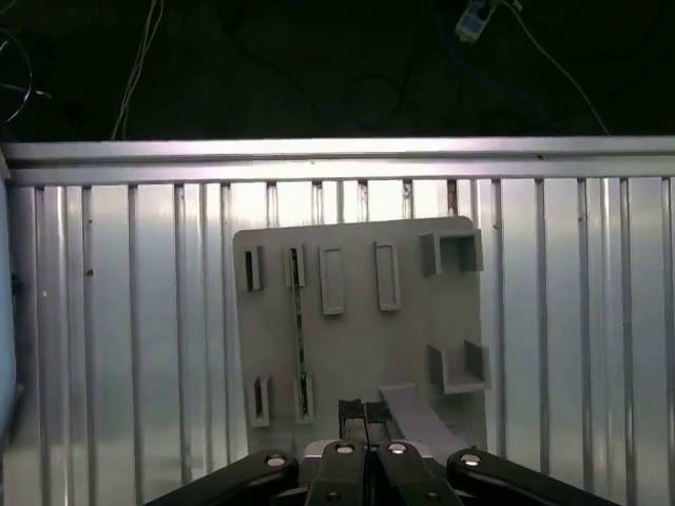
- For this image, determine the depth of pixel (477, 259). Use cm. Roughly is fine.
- 33 centimetres
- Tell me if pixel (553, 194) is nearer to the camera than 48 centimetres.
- Yes
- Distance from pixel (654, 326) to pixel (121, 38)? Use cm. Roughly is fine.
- 139 centimetres
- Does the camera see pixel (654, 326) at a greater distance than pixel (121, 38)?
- No
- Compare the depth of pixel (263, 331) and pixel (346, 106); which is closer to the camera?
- Pixel (263, 331)
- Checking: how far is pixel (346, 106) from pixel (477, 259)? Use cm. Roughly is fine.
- 98 centimetres
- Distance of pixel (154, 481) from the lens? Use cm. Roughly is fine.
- 36 centimetres
